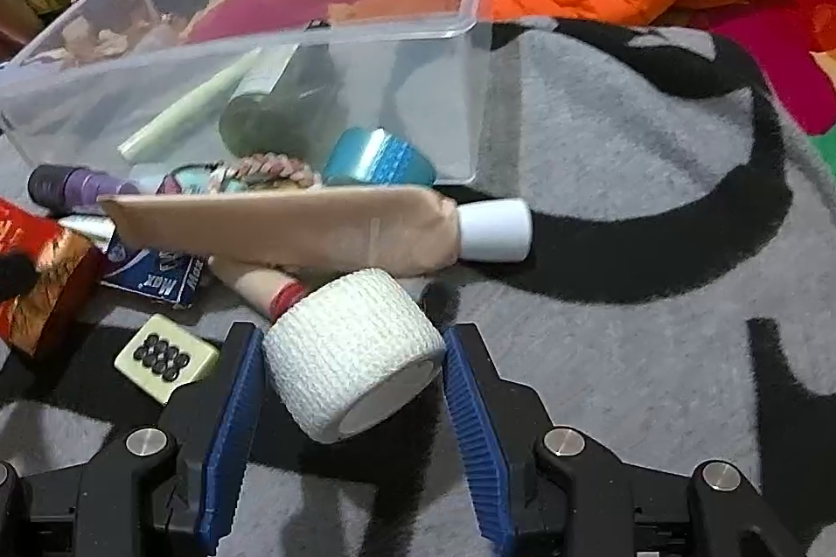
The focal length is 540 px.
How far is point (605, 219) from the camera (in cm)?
18.3
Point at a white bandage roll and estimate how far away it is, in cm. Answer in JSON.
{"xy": [356, 362], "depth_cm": 10.6}
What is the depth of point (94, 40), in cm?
31.8
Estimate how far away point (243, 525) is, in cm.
13.5
